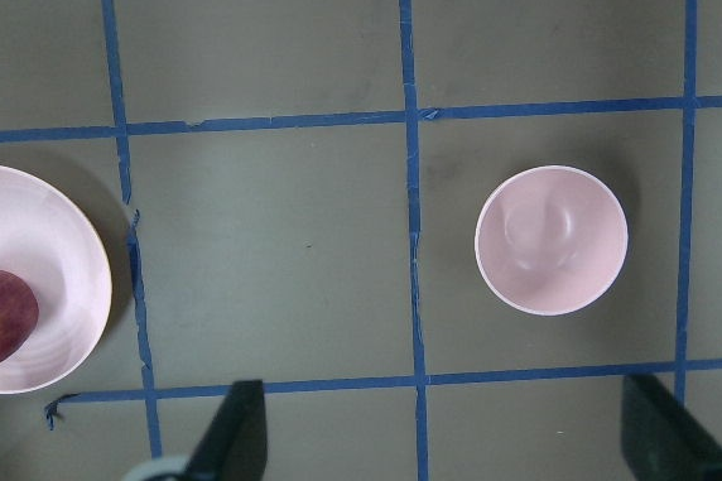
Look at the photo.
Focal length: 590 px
If this image were rotated 180 degrees, which side of the apple would the gripper be on, left or right?
left
Starting at the middle of the photo, does the path to the apple head away from or towards the left border?
towards
